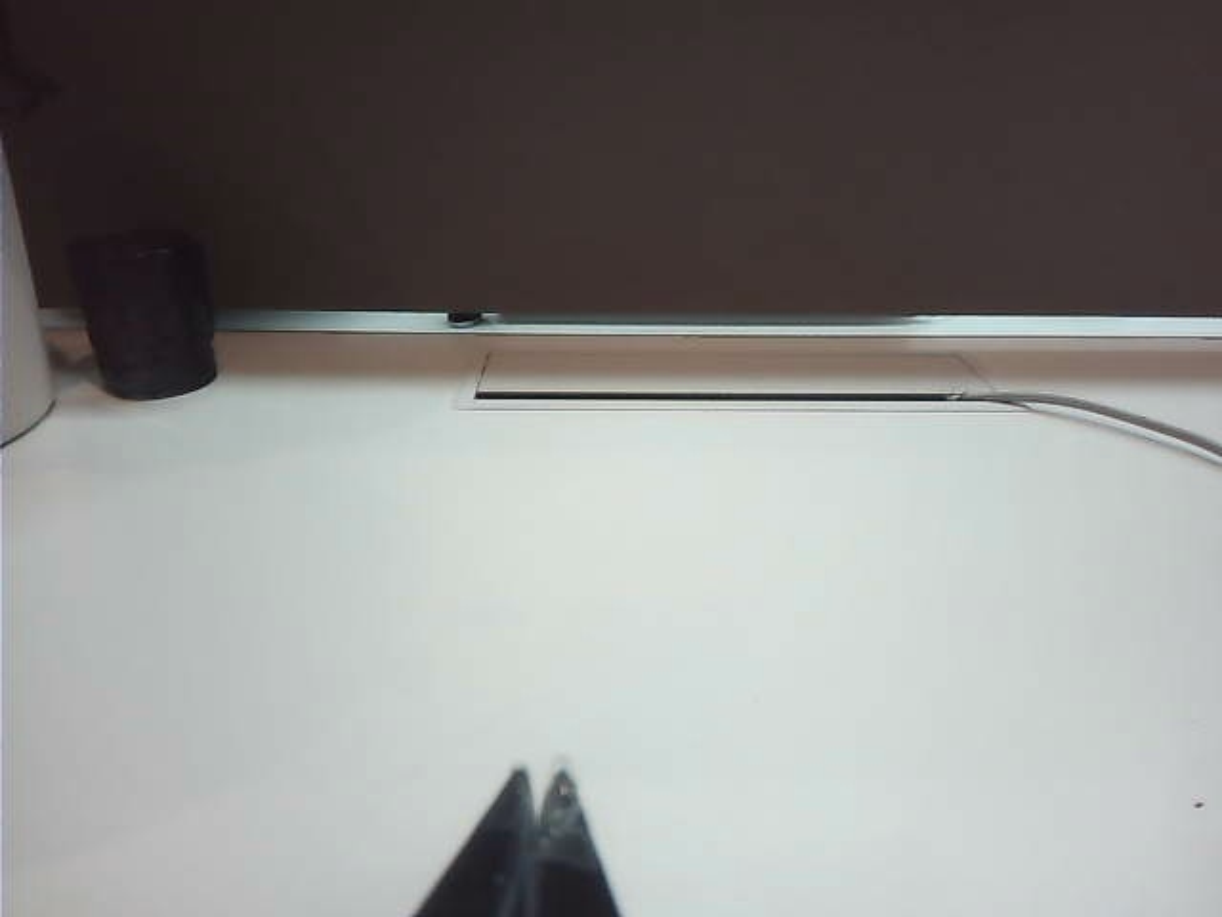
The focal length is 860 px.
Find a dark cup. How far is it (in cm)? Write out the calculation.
Location: (142, 281)
Endpoints: (133, 231), (158, 397)
Size in the image = sqrt((158 - 133)**2 + (397 - 231)**2) = 168 px
Real size ~ 11.2 cm
Depth = focal length * real size / size in the image = 860 * 11.2 / 168 = 57.3 cm
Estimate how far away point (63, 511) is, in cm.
46.5
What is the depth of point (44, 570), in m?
0.417
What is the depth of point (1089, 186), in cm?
65.9
